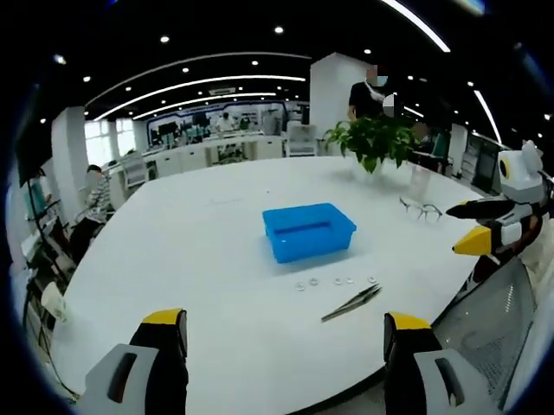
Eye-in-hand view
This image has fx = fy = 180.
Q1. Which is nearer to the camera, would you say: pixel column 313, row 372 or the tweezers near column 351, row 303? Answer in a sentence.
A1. Depth-wise, of pixel column 313, row 372 and the tweezers near column 351, row 303, the nearer is pixel column 313, row 372.

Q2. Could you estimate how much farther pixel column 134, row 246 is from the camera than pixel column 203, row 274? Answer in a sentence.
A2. With pixel column 203, row 274 set to zero depth, pixel column 134, row 246 sits at 55 millimetres.

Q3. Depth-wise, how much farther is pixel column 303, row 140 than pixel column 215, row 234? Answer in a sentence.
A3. Subtracting the depth of pixel column 215, row 234 from that of pixel column 303, row 140 gives 2349 millimetres.

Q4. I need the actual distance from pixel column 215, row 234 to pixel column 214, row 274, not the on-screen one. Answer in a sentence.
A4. The estimated distance from pixel column 214, row 274 to pixel column 215, row 234 is 130 millimetres.

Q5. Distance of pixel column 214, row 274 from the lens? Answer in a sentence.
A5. The depth of pixel column 214, row 274 is 304 millimetres.

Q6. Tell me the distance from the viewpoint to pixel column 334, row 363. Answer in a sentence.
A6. In this image, the depth of pixel column 334, row 363 is roughly 172 millimetres.

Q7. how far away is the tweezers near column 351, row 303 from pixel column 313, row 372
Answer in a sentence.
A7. The straight-line distance between pixel column 313, row 372 and the tweezers near column 351, row 303 is 124 millimetres.

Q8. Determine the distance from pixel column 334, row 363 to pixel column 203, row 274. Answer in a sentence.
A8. As the crow flies, pixel column 334, row 363 to pixel column 203, row 274 is 260 millimetres.

